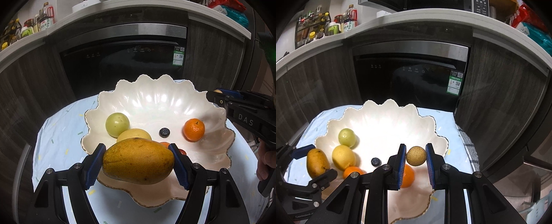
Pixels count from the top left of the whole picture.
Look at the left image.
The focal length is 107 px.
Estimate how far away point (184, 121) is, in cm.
23.9
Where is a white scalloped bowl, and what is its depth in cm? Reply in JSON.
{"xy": [155, 96], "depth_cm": 27.3}
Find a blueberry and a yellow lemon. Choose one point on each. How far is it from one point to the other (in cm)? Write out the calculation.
Blueberry: pixel (164, 133), depth ≈ 20.9 cm
Yellow lemon: pixel (133, 134), depth ≈ 16.0 cm
Offset across the image ≈ 6.1 cm
Depth offset = 20.9 - 16.0 = 4.9 cm
Distance = √(offset across the image² + depth offset²) = √(6.1² + 4.9²) = 7.8 cm
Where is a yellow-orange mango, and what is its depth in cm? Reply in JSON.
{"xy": [138, 160], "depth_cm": 8.6}
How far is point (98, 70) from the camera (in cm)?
44.1
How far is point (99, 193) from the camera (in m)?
0.145
